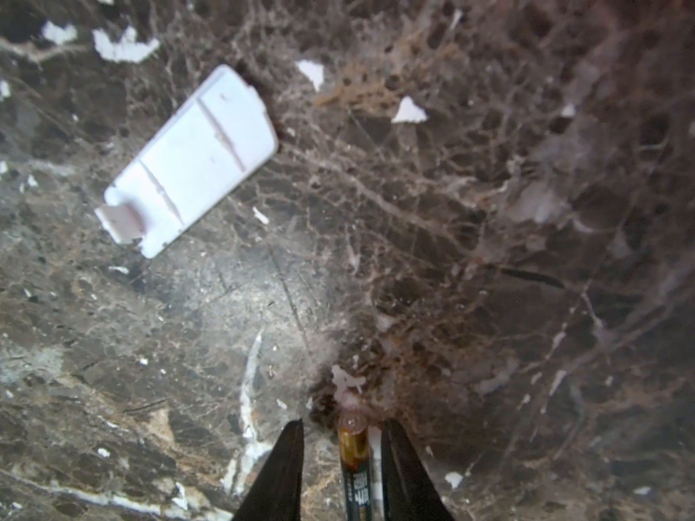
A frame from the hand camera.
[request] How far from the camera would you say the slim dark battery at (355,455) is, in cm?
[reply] 9.7 centimeters from the camera.
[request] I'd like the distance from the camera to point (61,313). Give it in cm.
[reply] Maybe 11.0 centimeters.
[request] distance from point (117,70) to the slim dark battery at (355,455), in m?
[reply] The distance is about 0.137 meters.
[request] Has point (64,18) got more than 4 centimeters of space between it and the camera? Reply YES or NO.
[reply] YES
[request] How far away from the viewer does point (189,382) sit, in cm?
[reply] I'd estimate 10.8 centimeters.
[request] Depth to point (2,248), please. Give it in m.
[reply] 0.108 meters, roughly.
